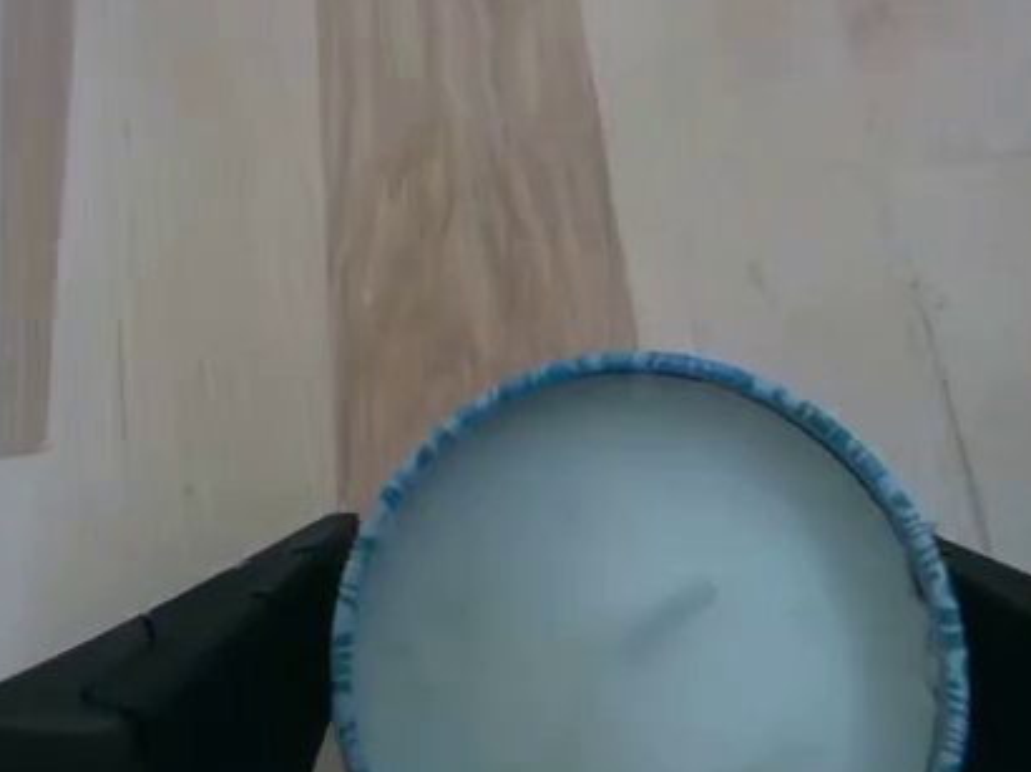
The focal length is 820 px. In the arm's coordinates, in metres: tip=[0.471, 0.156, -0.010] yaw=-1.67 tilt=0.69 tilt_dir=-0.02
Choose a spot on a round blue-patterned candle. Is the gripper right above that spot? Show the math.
Round blue-patterned candle: at (645, 637)
Spot straight below the gripper: (620, 550)
Offset right in the image ≈ 0.001 m
Offset up in the image ≈ -0.013 m
Image right, in the arm's axes = (cos(yaw), sin(yaw)) = (cos(-1.67), sin(-1.67)) = (-0.099, -0.995)
Image up, in the arm's axes = (-sin(yaw), cos(yaw)) = (0.995, -0.099)
Move = offset right × image right + offset up × image up = 0.001 × (-0.099, -0.995) + (-0.013) × (0.995, -0.099) = (-0.013, 0.000) m
Target = tip + move = (0.471, 0.156) + (-0.013, 0.000) = (0.458, 0.156) m
Distance to move = √((-0.013)² + 0.000²) = 0.013 m
Lined up (within 0.02 m)? 0.013 < 0.02, so yes
